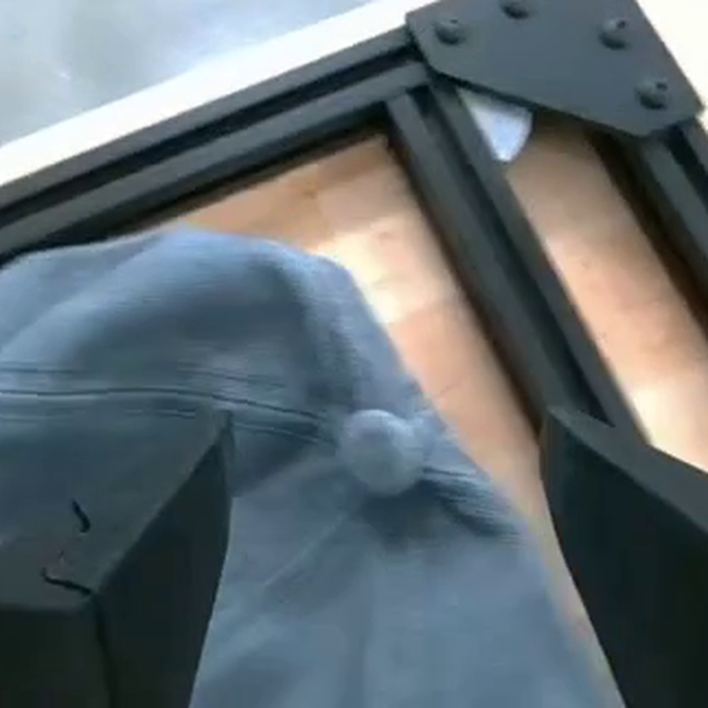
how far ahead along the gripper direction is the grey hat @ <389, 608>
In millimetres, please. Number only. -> 25
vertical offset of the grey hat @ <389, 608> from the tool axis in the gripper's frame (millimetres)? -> 58 down
